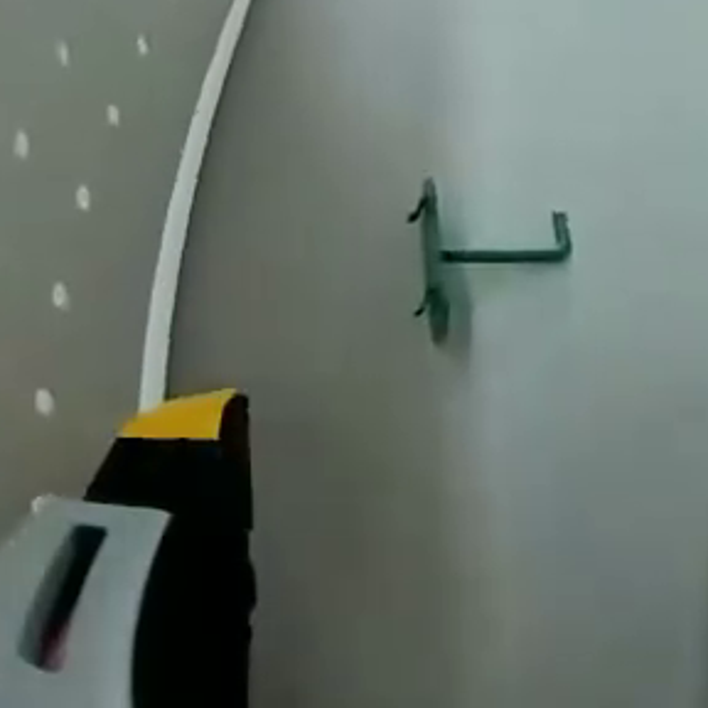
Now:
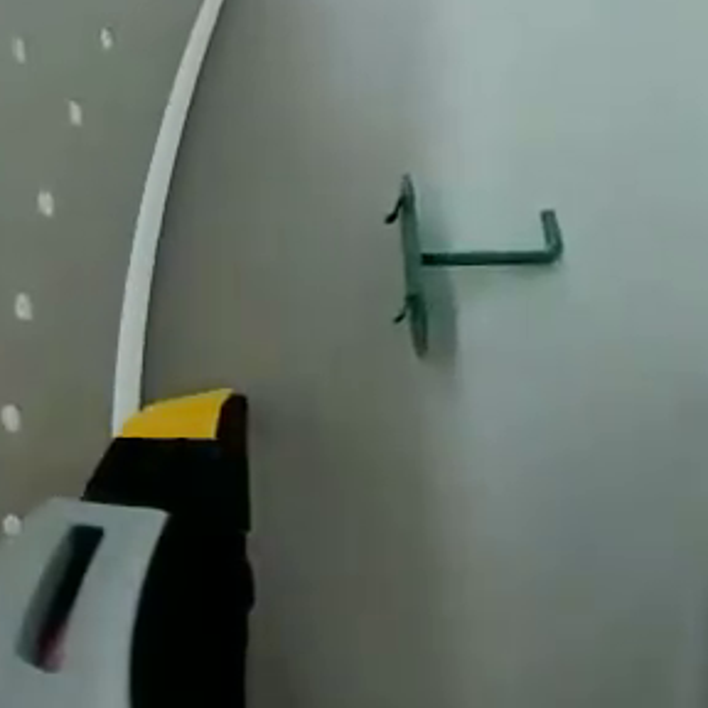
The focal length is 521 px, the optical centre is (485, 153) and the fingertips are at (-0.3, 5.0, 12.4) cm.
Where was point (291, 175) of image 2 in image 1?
[315, 178]
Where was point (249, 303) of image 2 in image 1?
[274, 300]
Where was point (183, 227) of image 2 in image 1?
[209, 229]
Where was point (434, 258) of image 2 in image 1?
[452, 255]
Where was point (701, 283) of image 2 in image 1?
[702, 288]
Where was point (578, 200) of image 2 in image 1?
[588, 203]
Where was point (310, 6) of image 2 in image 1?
[333, 17]
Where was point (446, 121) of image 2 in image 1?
[463, 127]
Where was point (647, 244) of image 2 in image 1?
[652, 247]
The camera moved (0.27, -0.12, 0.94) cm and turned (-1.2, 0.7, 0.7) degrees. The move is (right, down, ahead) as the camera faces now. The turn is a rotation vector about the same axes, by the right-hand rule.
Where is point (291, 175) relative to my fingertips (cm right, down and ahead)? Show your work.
Same point in image 1: (315, 178)
Lens distortion: too large to triangulate
Estimated depth ≈ 15.0 cm
Right of the camera ≈ -5.9 cm
Down from the camera ≈ 0.7 cm
Offset = (right, down, depth) - fingertips = (-5.9, 0.7, 15.0) - (-0.3, 5.0, 12.4) = (-5.6, -4.3, 2.6) cm
If I closed now, would that point be between the fingertips? no
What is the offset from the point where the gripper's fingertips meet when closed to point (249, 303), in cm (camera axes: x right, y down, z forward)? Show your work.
Same point in image 1: (274, 300)
Lens distortion: too large to triangulate
Estimated depth ≈ 13.0 cm
Right of the camera ≈ -6.6 cm
Down from the camera ≈ 4.2 cm
Offset = (right, down, depth) - fingertips = (-6.6, 4.2, 13.0) - (-0.3, 5.0, 12.4) = (-6.3, -0.8, 0.6) cm
If I closed now, would that point be between the fingertips? no
